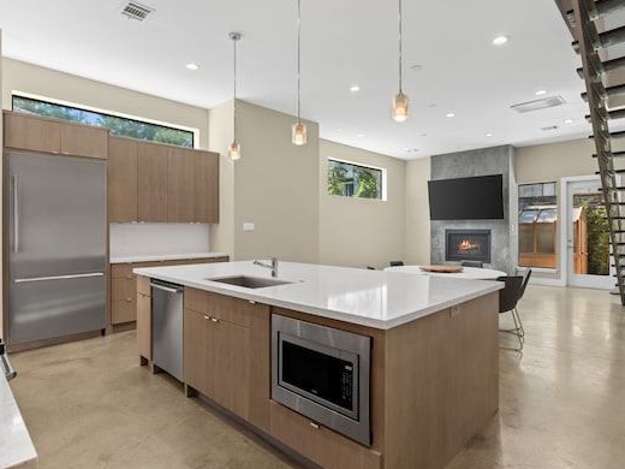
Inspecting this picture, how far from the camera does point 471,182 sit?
8704 mm

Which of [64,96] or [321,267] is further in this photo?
[64,96]

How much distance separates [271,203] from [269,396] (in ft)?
13.8

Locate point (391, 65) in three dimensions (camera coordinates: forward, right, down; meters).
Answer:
(4.44, 0.90, -1.92)

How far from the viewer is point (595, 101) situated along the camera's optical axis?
3129 millimetres

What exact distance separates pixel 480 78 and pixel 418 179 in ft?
17.1

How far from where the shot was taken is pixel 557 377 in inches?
124

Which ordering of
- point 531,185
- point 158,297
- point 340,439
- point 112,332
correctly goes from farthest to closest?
point 531,185 > point 112,332 > point 158,297 > point 340,439

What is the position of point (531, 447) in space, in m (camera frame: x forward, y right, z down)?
(2.13, 1.23, 1.20)

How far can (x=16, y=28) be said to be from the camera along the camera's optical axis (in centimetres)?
375

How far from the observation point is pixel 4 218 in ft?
12.6

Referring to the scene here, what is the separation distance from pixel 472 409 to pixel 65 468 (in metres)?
2.22

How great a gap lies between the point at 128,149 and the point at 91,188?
70 cm

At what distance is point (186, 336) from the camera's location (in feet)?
9.17

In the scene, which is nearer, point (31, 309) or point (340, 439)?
point (340, 439)

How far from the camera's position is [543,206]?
8374 mm

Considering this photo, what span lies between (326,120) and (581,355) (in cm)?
492

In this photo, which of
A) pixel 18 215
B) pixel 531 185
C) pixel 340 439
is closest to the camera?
pixel 340 439

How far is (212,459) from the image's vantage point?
2.08 m

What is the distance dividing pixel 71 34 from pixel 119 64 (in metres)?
0.67

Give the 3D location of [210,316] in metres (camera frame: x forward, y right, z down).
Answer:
(2.51, -0.65, 0.53)

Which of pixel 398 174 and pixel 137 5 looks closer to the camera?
pixel 137 5

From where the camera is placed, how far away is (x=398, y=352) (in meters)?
1.62
